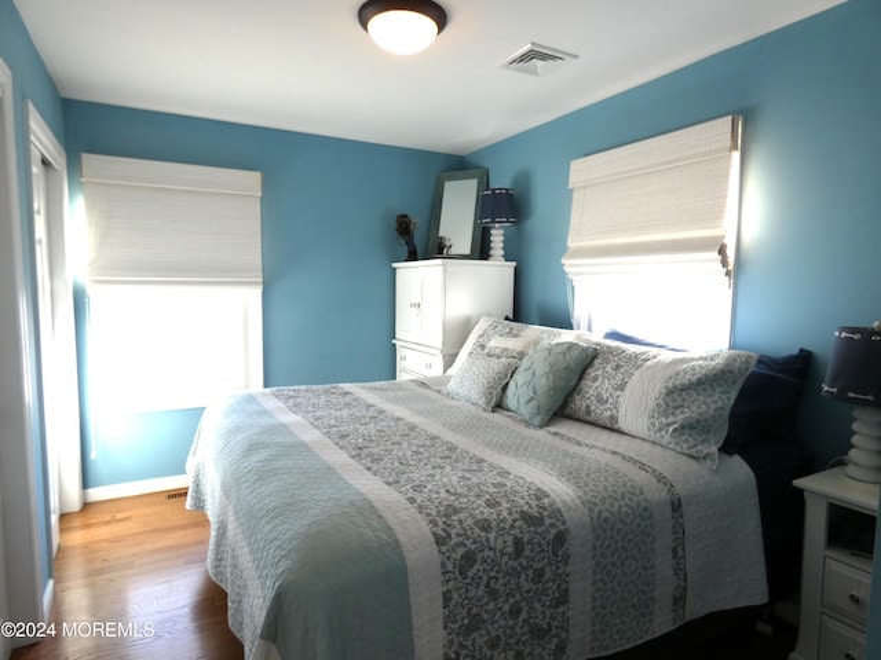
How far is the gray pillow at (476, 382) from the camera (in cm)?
254.1
